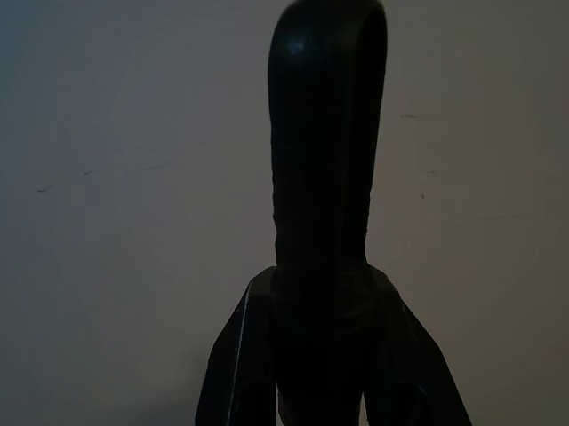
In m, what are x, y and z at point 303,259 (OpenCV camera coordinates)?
(0.003, 0.009, 0.063)

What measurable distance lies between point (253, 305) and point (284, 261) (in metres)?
0.01

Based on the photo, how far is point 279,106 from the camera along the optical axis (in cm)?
5.6

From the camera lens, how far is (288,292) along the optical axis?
0.07m

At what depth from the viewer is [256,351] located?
65 millimetres

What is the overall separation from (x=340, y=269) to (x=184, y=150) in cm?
21.4

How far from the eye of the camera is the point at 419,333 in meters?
0.07

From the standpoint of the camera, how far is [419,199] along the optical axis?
29.8 centimetres

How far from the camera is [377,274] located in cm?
8.6

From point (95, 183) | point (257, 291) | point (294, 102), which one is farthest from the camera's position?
point (95, 183)

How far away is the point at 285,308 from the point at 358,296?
1.4 cm

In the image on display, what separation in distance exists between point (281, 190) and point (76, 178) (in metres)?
0.24

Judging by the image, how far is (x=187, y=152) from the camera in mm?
258

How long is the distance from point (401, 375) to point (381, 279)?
0.03 metres

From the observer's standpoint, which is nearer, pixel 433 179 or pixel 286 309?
pixel 286 309

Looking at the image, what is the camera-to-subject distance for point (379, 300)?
0.08 metres

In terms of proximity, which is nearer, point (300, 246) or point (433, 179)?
point (300, 246)

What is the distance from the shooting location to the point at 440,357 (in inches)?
2.69

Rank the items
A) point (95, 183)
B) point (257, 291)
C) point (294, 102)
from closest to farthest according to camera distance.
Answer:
point (294, 102), point (257, 291), point (95, 183)

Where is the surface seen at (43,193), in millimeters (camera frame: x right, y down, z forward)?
(-172, -11, 256)

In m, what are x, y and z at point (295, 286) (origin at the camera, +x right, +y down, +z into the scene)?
(0.002, 0.014, 0.067)

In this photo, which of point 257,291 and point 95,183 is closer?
point 257,291
